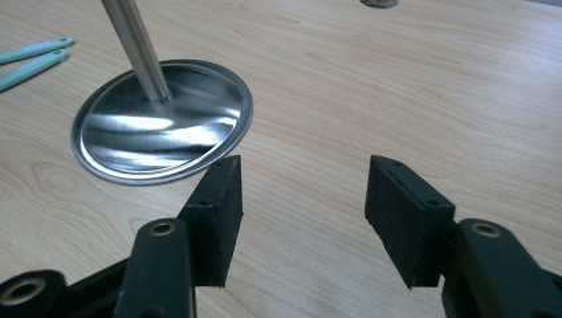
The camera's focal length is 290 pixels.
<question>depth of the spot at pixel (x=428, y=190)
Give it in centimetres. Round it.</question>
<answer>8 centimetres</answer>
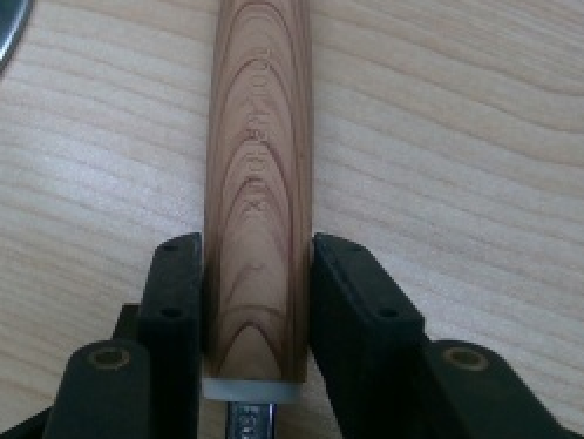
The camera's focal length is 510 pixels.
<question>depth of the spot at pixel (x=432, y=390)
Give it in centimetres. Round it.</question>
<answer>7 centimetres</answer>
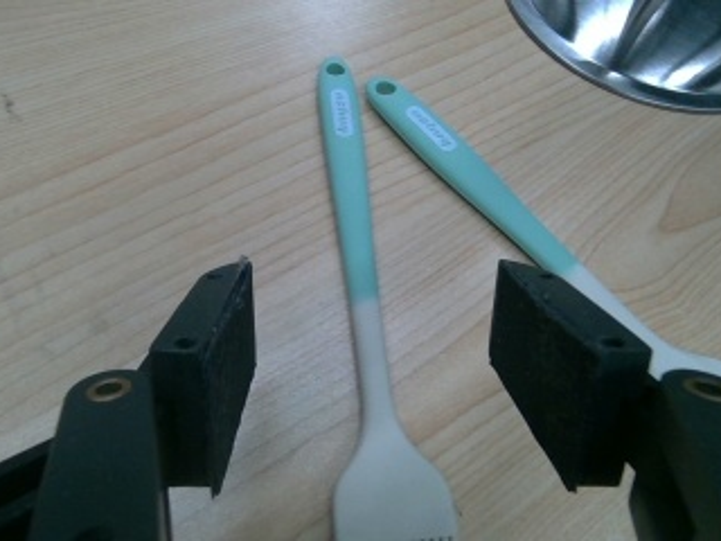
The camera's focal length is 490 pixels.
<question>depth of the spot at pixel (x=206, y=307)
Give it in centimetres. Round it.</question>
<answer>8 centimetres</answer>
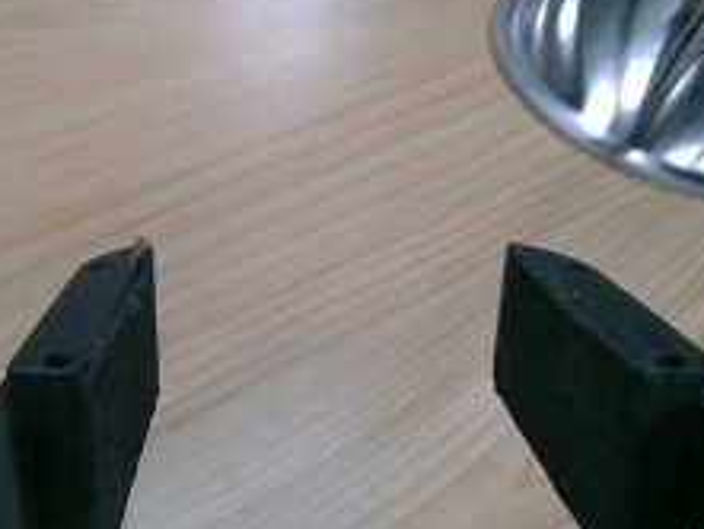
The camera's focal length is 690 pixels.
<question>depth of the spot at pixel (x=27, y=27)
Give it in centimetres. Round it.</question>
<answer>25 centimetres</answer>
